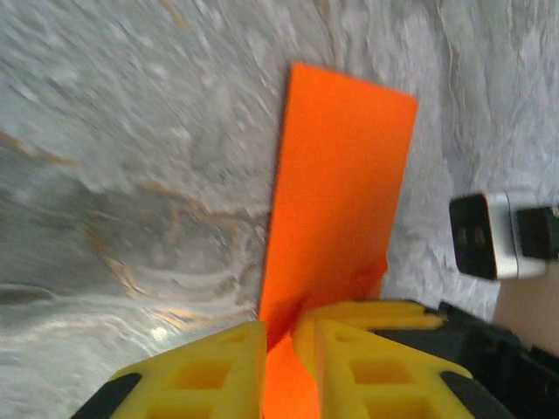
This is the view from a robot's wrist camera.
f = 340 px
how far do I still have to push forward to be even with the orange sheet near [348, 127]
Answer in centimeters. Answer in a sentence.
In the pointing direction, the distance still to close between the jaws and the orange sheet is 8.5 centimetres.
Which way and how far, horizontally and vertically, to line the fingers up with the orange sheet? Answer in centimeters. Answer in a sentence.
To face the orange sheet head-on, the hand should translate 2.6 centimetres to the right and 3.9 centimetres up.
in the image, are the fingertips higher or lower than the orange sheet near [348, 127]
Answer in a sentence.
The fingertips are lower in the image.
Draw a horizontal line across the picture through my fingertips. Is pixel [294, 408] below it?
Yes.
